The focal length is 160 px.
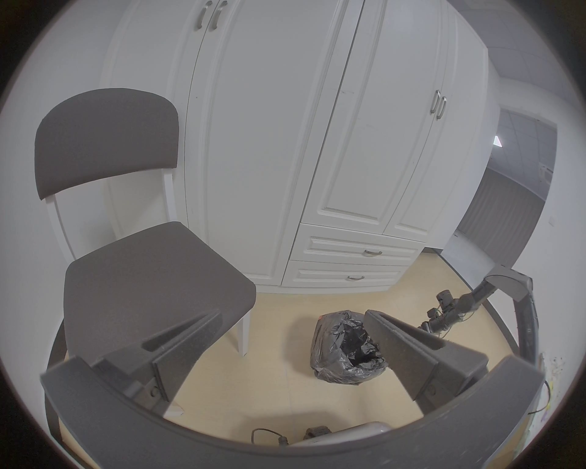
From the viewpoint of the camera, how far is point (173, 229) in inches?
14.96

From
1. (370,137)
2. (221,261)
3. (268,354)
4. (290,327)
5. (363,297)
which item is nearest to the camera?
(221,261)

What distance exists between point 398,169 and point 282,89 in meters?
0.476

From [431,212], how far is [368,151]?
520mm

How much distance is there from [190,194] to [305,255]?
49.1 centimetres

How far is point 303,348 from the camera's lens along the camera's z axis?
0.594 metres

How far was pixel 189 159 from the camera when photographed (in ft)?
1.269

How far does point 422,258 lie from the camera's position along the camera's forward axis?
5.225 ft

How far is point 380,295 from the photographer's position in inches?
37.85

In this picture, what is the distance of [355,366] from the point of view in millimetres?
357

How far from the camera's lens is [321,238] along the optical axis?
62.6 cm

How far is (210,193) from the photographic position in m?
0.458

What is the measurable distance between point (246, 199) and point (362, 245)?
0.527m

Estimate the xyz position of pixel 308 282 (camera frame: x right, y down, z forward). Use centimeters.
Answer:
(7.5, 23.7, 77.4)

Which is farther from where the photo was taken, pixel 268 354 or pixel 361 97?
pixel 268 354

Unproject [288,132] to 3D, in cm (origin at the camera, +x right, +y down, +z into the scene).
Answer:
(-1.2, -28.8, 39.3)

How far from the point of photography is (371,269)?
80.0cm

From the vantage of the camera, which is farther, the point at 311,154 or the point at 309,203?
the point at 309,203

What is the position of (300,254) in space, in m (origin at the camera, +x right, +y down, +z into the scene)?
(0.032, 0.080, 0.657)

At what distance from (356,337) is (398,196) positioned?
582 millimetres

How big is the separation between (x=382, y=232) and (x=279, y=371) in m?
0.727

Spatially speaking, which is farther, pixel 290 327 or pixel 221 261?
pixel 290 327

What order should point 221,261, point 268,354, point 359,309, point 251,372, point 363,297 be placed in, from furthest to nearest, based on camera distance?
point 363,297
point 359,309
point 268,354
point 251,372
point 221,261
